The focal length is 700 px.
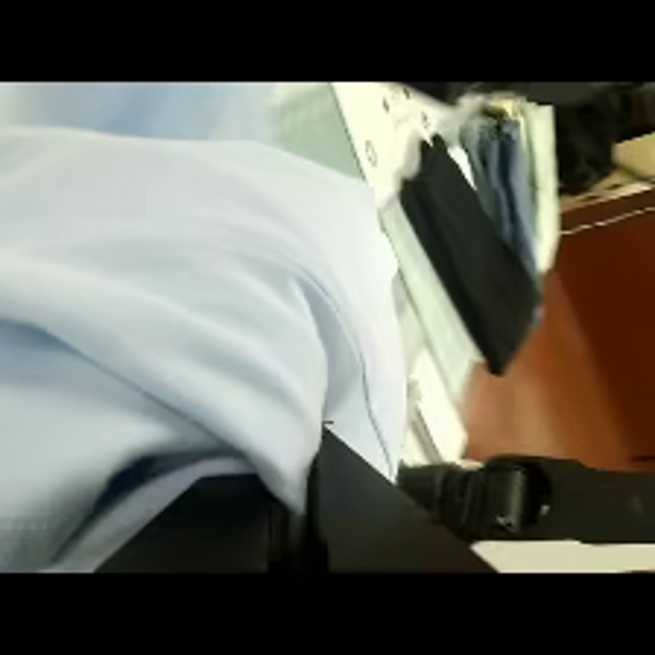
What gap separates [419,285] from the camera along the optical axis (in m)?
0.859

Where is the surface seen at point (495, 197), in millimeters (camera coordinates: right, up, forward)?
(301, 224, 1110)

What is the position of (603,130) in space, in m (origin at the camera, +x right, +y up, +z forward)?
(0.730, 0.511, 1.717)

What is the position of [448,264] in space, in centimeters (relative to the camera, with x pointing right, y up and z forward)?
(18.8, 9.7, 92.1)

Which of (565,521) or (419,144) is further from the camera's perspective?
(419,144)

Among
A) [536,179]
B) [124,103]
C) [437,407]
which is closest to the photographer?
[124,103]

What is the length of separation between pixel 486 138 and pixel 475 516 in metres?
0.730

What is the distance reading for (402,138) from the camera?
85.3 centimetres

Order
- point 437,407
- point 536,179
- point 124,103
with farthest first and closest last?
1. point 536,179
2. point 437,407
3. point 124,103

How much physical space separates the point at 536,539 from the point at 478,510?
5.2cm

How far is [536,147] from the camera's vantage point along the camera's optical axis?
4.302ft

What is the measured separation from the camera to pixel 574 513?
0.559m

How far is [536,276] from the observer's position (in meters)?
1.080

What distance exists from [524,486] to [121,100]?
1.450ft

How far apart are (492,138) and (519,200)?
0.113 meters

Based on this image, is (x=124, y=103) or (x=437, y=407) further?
(x=437, y=407)

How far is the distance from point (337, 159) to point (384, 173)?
0.099 meters

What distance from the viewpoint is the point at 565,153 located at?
5.424 feet

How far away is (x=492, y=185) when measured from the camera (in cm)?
111.2

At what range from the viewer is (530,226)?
1.107m

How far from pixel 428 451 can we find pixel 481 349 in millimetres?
249

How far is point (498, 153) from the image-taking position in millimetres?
1118

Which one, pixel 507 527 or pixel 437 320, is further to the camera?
pixel 437 320
